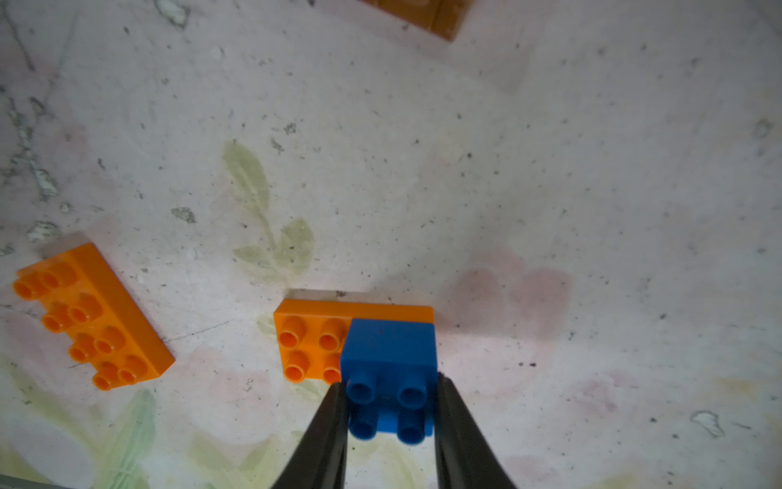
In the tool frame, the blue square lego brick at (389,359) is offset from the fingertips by 0 centimetres to the right, 2 centimetres up and 0 centimetres back.
